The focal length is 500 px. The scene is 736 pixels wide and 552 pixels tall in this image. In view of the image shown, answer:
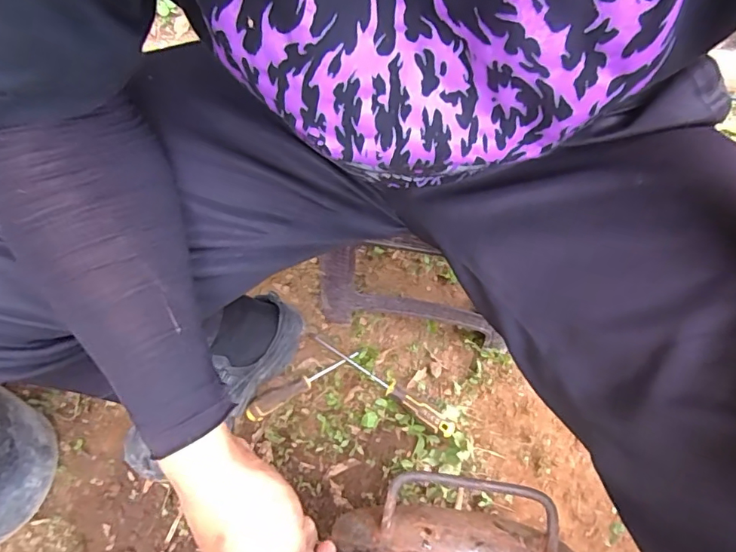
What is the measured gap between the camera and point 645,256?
0.31 metres

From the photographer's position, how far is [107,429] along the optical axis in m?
0.72

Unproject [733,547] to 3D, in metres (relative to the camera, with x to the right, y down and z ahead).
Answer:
(0.195, 0.145, 0.267)

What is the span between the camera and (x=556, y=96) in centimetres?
24.8

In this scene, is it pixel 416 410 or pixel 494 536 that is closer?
pixel 494 536

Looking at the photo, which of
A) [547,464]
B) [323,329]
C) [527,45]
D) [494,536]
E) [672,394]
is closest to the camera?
[527,45]

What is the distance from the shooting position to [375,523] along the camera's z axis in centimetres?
43.4

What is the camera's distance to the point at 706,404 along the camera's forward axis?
0.27 meters

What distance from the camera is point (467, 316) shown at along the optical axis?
71.0cm

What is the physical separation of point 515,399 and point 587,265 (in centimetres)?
45.0

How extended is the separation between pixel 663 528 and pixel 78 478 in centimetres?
70.0

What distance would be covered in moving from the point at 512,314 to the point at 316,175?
196 millimetres

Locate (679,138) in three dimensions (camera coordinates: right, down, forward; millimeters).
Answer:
(211, -93, 339)

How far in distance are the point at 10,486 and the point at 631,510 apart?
0.65m

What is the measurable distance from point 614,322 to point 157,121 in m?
0.35

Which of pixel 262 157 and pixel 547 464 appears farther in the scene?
pixel 547 464

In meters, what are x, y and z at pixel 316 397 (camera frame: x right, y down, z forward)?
(-0.076, 0.179, 0.732)

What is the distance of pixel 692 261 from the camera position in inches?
11.59

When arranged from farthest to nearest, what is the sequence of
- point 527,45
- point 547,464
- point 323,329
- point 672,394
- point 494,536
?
point 323,329
point 547,464
point 494,536
point 672,394
point 527,45

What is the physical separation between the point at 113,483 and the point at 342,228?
517 mm

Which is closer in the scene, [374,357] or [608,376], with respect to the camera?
[608,376]

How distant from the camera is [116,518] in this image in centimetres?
66.1

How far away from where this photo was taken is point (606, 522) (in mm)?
663
